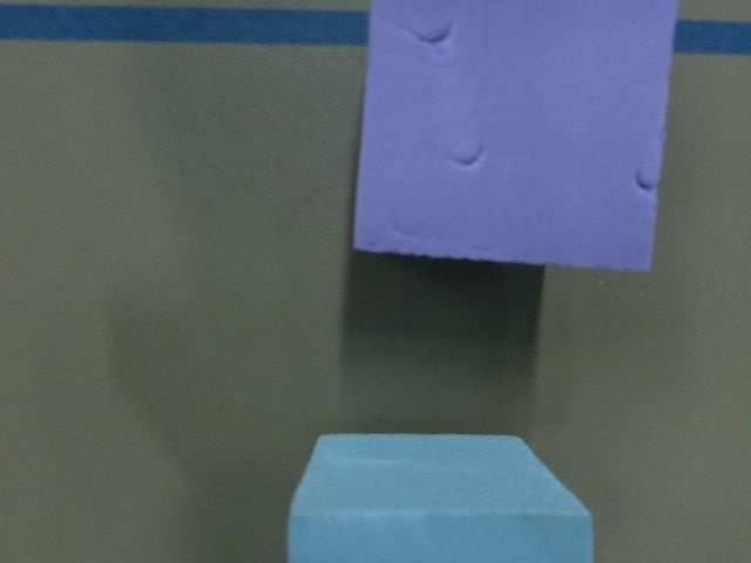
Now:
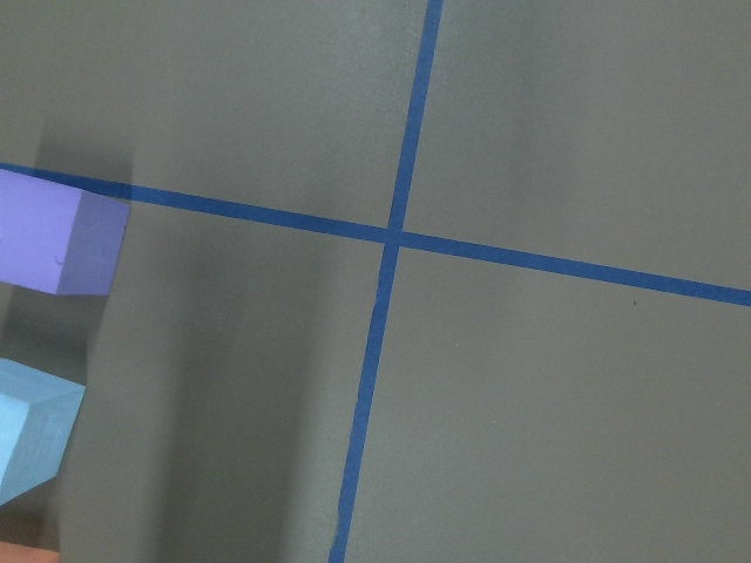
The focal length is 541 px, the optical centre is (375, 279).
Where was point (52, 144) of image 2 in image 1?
out of view
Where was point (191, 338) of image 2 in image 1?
[727, 318]
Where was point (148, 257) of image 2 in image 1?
hidden
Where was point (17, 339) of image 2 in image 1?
[371, 382]
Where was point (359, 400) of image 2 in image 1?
out of view
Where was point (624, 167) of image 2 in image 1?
out of view
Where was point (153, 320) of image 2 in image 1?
[645, 296]
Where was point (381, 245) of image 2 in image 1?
out of view
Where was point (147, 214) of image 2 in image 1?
hidden
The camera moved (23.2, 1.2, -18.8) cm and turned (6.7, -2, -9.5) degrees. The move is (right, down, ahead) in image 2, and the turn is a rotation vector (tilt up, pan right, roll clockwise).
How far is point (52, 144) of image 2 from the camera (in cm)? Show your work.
Match in image 1: out of view, so can't triangulate
Depth by eye ~ 35.6 cm
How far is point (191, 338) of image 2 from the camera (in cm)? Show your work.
Match in image 1: (727, 318)
Lens distortion: small
Corrected for the turn = (727, 318) rotated by (-6.7, 2, 9.5) degrees = (745, 446)
Disparity in x = 745 - 191 = 554 px
Pixels from centre = 745 - 375 = 370 px
Depth = (focal length * move right - pixels from centre * move ahead) / disparity = (541 * 23.2 - 370 * (-18.8)) / 554 = (12551.2 - (-6956)) / 554 = 19507.2 / 554 = 35.2 cm
